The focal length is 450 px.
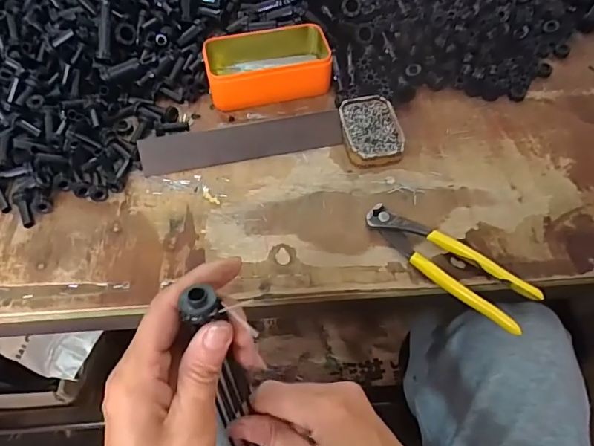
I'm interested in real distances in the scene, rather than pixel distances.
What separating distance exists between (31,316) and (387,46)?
18.91 inches

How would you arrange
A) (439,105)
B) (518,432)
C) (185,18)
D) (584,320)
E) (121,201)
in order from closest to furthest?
(518,432) → (121,201) → (439,105) → (185,18) → (584,320)

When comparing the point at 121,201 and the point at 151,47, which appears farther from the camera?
the point at 151,47

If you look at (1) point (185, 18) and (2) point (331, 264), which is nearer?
(2) point (331, 264)

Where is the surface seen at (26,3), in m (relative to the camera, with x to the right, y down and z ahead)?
(-0.322, -0.261, 0.541)

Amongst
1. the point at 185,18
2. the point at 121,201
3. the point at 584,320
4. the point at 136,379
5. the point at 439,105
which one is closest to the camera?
the point at 136,379

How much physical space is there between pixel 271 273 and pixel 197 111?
0.749ft

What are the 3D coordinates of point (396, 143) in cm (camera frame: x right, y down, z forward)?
(10.6, -8.5, 48.7)

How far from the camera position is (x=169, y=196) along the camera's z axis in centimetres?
47.1

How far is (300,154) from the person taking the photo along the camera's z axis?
1.637 feet

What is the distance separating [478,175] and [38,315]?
0.45 metres

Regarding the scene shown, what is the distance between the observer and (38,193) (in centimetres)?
46.0

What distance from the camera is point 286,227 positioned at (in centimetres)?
45.3

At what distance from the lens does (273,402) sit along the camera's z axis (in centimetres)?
29.6

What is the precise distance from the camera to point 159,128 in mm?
502

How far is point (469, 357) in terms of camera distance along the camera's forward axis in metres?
0.46

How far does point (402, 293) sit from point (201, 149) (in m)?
0.26

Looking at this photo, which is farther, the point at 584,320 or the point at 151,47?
the point at 584,320

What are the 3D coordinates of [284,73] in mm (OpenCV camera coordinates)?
(-15, -171, 523)

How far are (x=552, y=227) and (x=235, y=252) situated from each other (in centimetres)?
30.9

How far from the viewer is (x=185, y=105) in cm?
53.5

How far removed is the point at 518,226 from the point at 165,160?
0.37 m

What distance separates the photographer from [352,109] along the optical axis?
1.672 ft
